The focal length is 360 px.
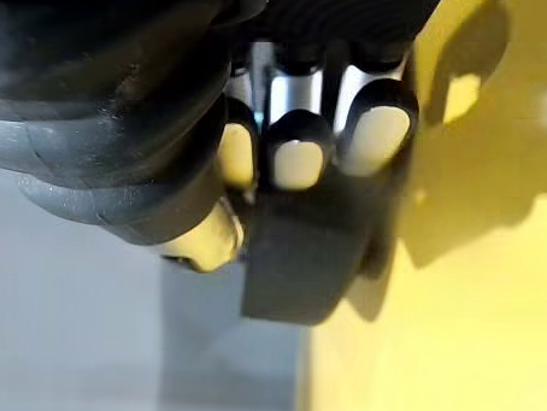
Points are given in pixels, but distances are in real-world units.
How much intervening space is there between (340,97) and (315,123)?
14 millimetres

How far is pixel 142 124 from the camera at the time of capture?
60 mm

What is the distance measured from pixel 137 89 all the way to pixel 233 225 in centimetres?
7.1

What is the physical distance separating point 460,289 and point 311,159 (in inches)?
2.66

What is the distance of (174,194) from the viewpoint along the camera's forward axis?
7.5cm

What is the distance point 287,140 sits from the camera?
4.29 inches

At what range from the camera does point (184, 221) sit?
88 millimetres

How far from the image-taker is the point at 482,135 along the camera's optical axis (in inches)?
4.73

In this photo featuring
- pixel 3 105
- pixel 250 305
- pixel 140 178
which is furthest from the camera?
pixel 250 305

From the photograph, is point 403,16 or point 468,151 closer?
point 403,16

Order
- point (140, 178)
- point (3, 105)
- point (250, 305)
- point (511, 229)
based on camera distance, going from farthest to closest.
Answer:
point (250, 305)
point (511, 229)
point (140, 178)
point (3, 105)

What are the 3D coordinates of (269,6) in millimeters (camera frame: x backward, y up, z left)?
(-75, 41, 1)

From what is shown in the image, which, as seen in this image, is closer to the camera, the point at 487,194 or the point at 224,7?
the point at 224,7

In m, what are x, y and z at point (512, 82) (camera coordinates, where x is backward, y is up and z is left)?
(-0.107, 0.034, -0.066)

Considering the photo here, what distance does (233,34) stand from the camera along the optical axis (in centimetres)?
8.0

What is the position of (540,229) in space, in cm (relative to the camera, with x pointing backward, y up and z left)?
(-9.6, -0.6, -6.5)

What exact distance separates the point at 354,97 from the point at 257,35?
0.041m

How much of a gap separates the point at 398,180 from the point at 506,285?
7.4 centimetres

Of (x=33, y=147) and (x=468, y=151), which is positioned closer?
(x=33, y=147)

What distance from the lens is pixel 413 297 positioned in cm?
16.6

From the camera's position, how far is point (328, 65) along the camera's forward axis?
114 millimetres

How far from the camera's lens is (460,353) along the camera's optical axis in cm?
12.9

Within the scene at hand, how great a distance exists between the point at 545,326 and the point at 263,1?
97mm
